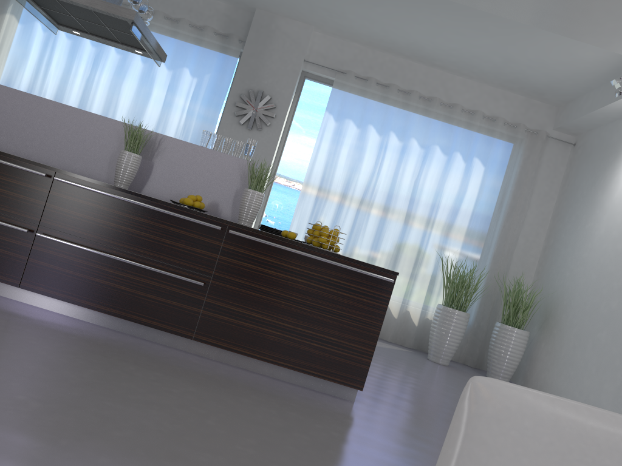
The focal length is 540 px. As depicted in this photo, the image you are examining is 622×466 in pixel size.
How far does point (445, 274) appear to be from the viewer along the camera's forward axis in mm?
6229

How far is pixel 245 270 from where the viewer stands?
10.8 feet

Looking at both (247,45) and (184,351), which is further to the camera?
(247,45)

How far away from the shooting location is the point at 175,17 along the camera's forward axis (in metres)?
6.83

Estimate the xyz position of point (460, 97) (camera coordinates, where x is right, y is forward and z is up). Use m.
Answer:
(1.91, 6.90, 1.74)

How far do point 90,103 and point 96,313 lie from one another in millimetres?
4251

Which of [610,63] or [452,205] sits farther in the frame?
[452,205]

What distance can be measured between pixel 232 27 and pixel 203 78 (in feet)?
2.49

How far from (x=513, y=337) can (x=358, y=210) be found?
233 cm

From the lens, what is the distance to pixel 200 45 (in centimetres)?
672

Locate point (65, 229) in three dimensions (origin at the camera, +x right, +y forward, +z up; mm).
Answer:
(-1493, 3280, 24)

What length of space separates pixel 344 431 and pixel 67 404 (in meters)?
1.33

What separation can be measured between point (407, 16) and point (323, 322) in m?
3.86

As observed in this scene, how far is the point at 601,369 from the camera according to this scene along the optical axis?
16.2ft

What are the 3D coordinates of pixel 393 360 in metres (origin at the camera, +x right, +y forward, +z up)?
(0.83, 5.41, -1.28)

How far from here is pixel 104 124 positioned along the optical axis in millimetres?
3769

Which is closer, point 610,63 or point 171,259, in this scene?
point 171,259

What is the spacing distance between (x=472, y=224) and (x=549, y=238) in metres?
0.97

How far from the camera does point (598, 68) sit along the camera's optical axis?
5.61m

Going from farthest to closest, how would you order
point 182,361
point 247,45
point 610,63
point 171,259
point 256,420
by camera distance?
point 247,45 > point 610,63 > point 171,259 > point 182,361 > point 256,420

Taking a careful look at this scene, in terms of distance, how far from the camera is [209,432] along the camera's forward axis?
86.2 inches

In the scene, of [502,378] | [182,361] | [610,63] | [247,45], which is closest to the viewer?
[182,361]

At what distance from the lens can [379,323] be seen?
331cm
